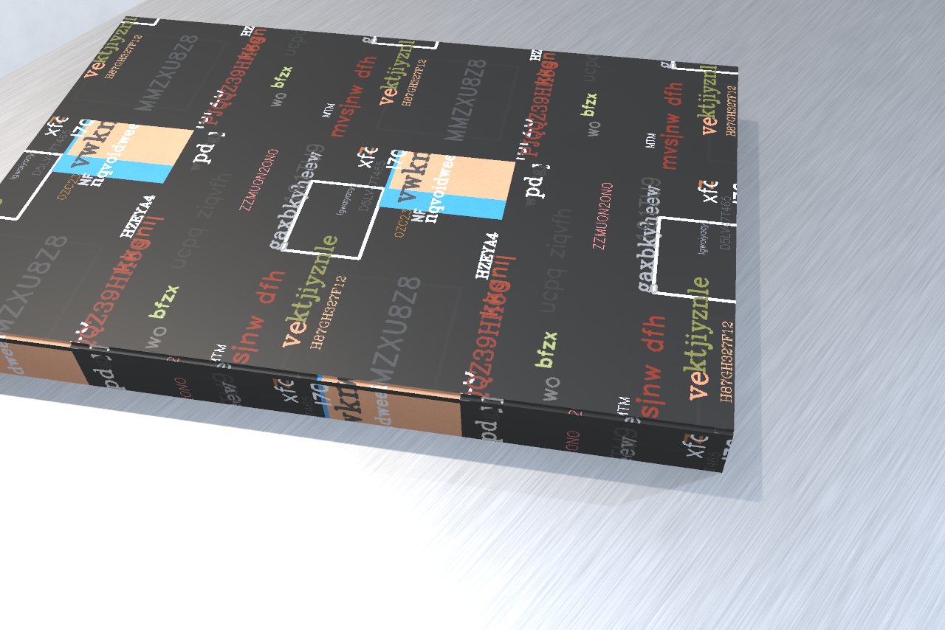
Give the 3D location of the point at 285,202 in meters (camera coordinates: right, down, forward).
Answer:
(-0.053, -0.032, 0.280)

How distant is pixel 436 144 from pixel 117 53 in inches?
4.74

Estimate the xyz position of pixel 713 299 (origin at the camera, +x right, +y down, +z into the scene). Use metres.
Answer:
(0.061, -0.004, 0.251)

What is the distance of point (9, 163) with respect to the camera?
1.052 feet

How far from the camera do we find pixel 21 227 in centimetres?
27.6

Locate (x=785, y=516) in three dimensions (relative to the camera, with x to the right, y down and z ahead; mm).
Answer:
(72, 47, 229)

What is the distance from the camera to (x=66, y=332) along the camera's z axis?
9.82 inches

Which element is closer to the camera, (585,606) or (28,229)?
(585,606)

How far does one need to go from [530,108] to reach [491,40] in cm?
6.7

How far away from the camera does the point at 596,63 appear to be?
12.62 inches

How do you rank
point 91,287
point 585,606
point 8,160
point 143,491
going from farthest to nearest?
point 8,160, point 91,287, point 143,491, point 585,606

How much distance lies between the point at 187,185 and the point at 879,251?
0.659 ft

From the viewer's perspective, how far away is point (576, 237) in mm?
268

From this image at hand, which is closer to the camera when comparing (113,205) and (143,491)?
(143,491)

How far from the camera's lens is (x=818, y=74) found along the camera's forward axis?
341mm

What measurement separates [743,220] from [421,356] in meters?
0.114

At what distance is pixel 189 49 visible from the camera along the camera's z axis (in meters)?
0.332

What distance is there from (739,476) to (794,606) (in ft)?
0.110

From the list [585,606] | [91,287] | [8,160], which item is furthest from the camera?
[8,160]

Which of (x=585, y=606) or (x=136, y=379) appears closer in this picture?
(x=585, y=606)

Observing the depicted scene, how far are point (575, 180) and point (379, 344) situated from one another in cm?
8.0

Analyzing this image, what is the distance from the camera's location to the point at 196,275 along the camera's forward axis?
0.858ft

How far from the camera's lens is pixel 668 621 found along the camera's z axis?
21.2 centimetres
